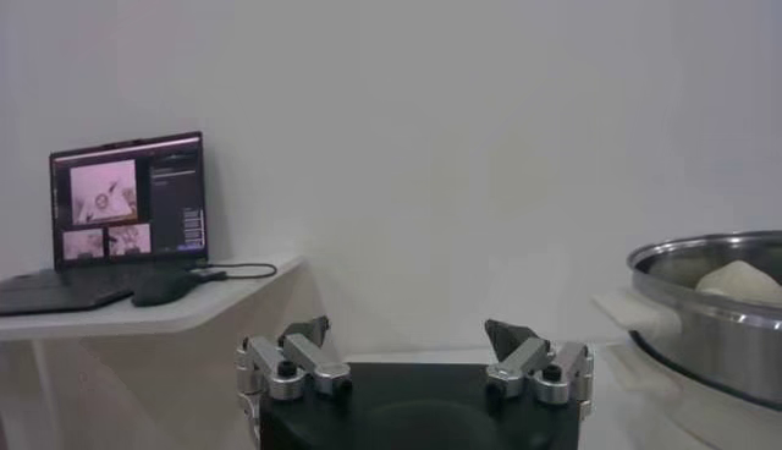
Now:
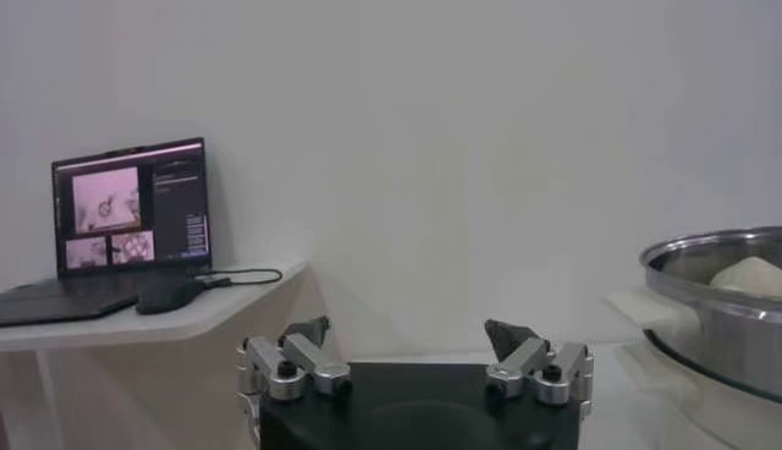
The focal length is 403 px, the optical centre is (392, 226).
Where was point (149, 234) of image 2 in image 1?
[146, 226]
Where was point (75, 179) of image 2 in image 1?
[73, 170]
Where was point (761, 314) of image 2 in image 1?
[741, 318]
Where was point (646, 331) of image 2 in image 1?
[632, 332]
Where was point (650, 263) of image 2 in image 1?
[637, 265]
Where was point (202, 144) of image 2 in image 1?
[200, 138]
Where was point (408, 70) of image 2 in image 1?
[406, 68]
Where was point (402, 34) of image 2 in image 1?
[401, 33]
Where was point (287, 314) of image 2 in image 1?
[282, 310]
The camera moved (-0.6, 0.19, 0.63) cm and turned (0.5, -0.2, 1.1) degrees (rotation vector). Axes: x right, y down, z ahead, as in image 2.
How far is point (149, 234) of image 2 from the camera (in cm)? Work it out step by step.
Same point in image 1: (146, 226)
Lens distortion: small
With the camera's turn undone = (146, 226) rotated by (-0.5, 0.2, -1.1) degrees = (148, 234)
Parallax in x = 148 − 149 = -1 px, too small to triangulate
Depth by eye ≈ 77.1 cm
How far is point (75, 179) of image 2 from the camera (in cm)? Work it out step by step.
Same point in image 1: (73, 170)
Lens distortion: small
With the camera's turn undone = (73, 170) rotated by (-0.5, 0.2, -1.1) degrees = (75, 180)
Parallax in y = 180 − 179 = 1 px, too small to triangulate
Depth by eye ≈ 80.7 cm
